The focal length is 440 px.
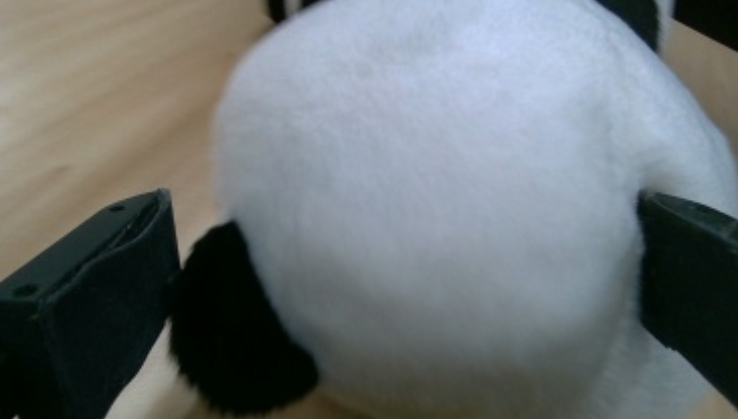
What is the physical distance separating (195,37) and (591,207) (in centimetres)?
20.4

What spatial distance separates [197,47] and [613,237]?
203 millimetres

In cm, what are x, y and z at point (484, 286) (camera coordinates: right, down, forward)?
(1.9, 1.3, 7.6)

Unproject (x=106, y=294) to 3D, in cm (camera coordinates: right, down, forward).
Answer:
(-4.1, 1.3, 6.6)

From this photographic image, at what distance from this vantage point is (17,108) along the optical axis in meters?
0.159

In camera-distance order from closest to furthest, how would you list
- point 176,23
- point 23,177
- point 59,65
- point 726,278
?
point 726,278 < point 23,177 < point 59,65 < point 176,23

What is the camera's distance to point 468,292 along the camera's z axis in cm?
7.6

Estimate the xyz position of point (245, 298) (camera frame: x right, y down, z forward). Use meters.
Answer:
(-0.024, 0.017, 0.086)

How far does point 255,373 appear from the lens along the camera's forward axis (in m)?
0.086

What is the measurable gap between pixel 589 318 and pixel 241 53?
0.198 m

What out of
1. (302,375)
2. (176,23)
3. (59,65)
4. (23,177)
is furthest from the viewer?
(176,23)

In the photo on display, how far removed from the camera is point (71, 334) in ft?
0.191

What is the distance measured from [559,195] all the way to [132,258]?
7.4 cm

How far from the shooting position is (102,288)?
6.5cm

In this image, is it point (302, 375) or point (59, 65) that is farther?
point (59, 65)

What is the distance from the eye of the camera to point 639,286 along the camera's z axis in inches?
3.18

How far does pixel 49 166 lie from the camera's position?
15.0 cm

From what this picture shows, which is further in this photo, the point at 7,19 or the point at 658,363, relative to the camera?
the point at 7,19

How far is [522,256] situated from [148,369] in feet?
0.356

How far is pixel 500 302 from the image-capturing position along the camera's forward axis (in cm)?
7.6

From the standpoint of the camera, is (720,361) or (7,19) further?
(7,19)

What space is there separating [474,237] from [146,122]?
152mm

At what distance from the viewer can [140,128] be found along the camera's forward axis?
0.171m
